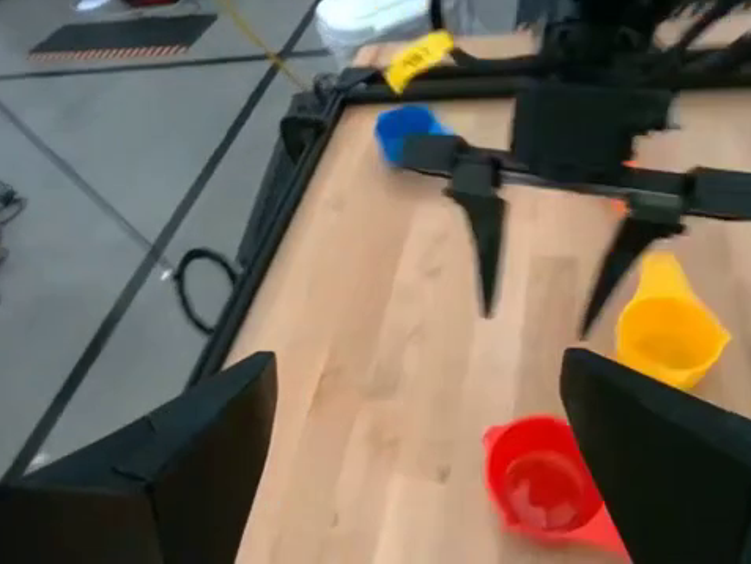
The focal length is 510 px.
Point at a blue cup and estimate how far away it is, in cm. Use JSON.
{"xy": [403, 122], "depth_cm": 66.8}
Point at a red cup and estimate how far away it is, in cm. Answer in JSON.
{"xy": [543, 492], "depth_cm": 38.4}
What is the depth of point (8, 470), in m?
1.625
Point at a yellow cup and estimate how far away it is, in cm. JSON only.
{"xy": [673, 337], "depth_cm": 41.7}
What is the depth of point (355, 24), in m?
1.487
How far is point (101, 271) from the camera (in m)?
2.134
